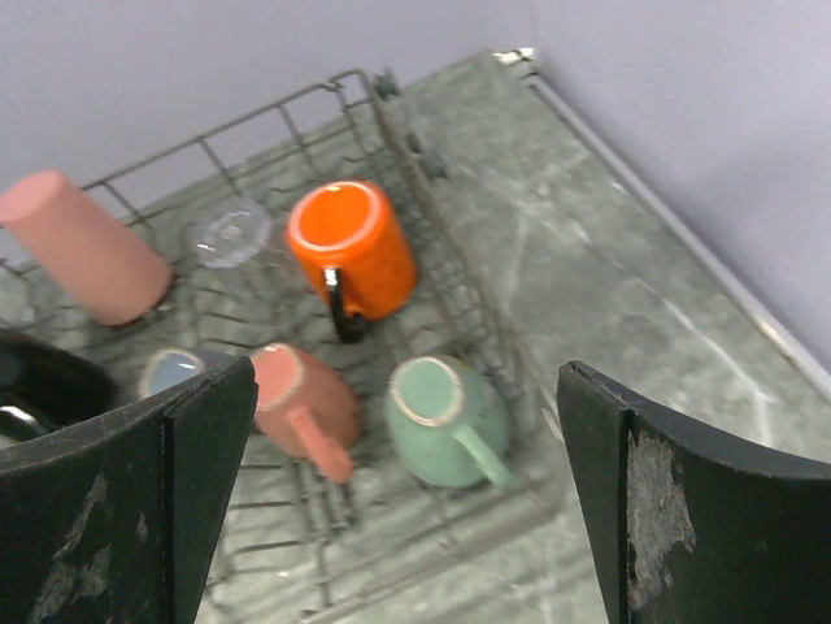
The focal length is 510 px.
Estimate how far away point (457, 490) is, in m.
0.36
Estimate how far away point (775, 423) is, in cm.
33.9
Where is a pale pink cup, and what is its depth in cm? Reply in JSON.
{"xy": [99, 260], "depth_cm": 44.4}
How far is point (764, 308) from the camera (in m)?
0.39
